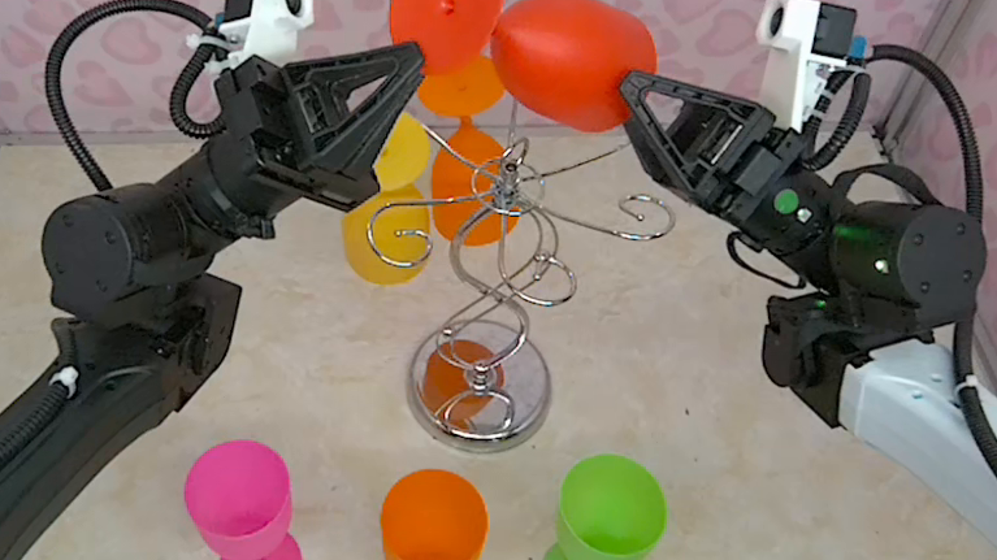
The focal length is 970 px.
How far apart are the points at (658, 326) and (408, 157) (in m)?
0.438
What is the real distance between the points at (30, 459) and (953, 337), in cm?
53.3
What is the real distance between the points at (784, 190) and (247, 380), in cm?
59.7
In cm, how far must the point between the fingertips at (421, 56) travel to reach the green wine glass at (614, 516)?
47.0
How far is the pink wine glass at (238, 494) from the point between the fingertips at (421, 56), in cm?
43.4
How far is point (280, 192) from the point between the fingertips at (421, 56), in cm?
11.0
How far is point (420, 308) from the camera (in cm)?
106.5
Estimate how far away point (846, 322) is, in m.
0.586
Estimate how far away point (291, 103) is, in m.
0.535
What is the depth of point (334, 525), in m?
0.913
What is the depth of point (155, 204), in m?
0.525
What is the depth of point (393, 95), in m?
0.521
